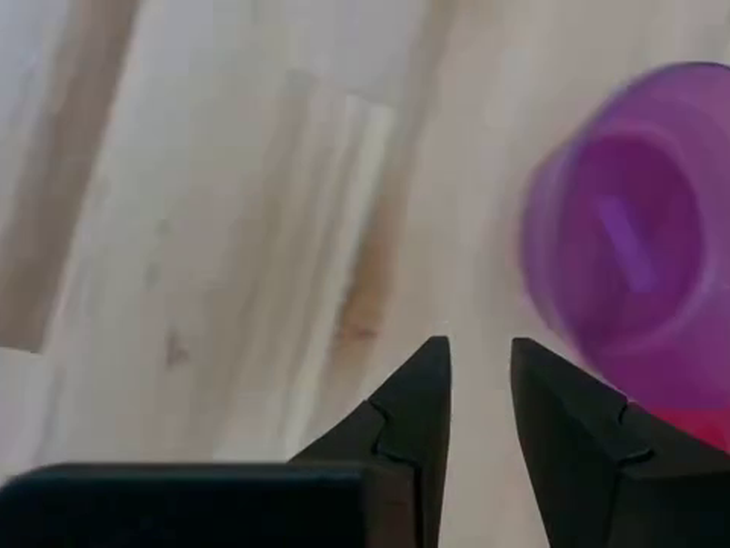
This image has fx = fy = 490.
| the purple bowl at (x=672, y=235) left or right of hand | right |
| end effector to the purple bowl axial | 12 centimetres |
